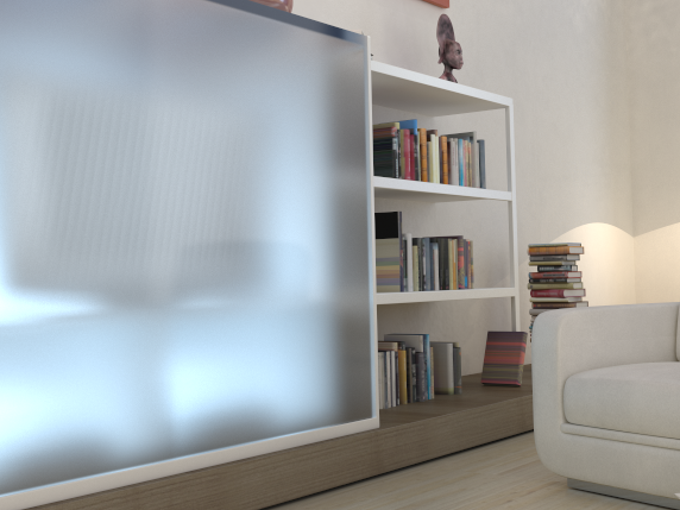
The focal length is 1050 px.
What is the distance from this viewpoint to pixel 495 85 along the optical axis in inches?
237

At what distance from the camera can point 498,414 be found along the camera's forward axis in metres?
4.41

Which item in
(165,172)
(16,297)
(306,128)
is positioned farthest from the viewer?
(306,128)

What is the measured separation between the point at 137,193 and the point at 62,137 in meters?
0.28

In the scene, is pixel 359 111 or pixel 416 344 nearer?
pixel 359 111

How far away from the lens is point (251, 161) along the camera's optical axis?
3.22 m

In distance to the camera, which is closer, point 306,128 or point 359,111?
point 306,128

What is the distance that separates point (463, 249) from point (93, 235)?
244 cm

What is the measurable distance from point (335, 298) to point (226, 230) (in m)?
0.58

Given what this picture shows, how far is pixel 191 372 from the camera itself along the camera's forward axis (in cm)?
298

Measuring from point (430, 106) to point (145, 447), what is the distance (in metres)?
2.75

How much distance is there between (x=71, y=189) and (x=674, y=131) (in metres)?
5.82

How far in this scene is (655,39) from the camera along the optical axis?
25.0ft

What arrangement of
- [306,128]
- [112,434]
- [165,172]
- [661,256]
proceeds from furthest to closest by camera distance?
[661,256] > [306,128] > [165,172] > [112,434]

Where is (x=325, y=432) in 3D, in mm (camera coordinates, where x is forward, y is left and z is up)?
(3479, 49, -581)

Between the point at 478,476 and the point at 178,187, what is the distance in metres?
1.51

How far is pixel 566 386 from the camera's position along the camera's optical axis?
11.2ft

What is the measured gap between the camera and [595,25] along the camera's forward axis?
23.8 feet

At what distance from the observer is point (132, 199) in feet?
9.24

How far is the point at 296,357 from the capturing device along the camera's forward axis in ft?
11.1

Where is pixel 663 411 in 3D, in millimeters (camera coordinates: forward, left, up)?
(3073, -936, -453)

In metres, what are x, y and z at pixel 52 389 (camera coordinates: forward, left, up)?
(2.59, 0.70, -0.33)

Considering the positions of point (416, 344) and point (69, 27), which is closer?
point (69, 27)
